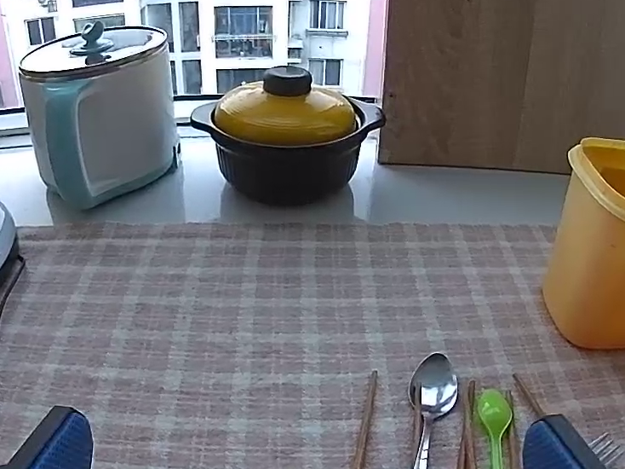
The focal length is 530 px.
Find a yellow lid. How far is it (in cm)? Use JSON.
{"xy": [288, 133], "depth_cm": 48.5}
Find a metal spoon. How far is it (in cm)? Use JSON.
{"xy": [421, 460], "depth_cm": 30.0}
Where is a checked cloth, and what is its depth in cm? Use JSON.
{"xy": [197, 340], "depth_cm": 38.9}
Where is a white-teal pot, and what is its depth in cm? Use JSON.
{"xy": [104, 112], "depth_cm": 47.0}
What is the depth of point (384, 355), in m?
0.382
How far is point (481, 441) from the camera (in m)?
0.323
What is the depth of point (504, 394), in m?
0.353
